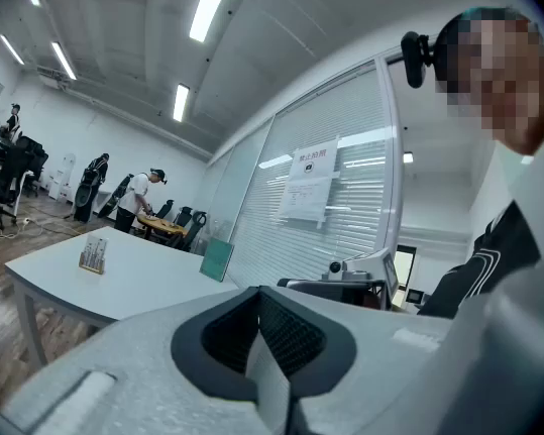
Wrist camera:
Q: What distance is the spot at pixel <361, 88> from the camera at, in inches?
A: Roughly 29.3 in from the viewpoint.
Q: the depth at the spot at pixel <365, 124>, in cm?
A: Maybe 67.8 cm.
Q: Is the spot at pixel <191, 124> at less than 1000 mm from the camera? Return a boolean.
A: False
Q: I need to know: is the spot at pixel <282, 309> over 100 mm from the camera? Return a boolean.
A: False
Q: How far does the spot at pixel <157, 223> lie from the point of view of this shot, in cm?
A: Close to 203.9 cm.
